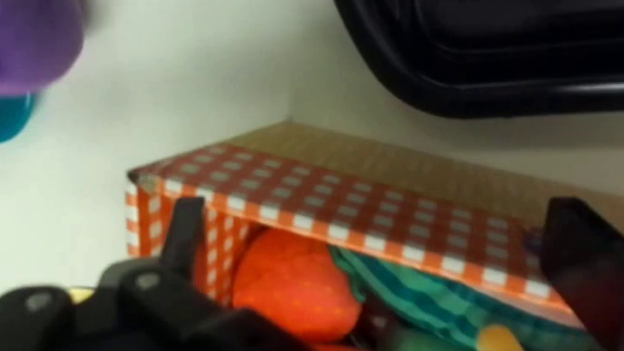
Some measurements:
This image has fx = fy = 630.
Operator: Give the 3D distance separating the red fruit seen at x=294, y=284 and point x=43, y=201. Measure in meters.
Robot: About 0.190 meters.
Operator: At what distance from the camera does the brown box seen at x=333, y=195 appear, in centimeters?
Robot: About 20.6 centimeters.
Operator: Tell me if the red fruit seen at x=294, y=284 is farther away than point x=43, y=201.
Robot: Nope.
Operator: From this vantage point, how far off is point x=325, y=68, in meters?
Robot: About 0.272 meters.
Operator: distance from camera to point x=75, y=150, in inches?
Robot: About 13.3 inches.
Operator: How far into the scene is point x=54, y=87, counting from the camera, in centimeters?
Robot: About 32.3 centimeters.
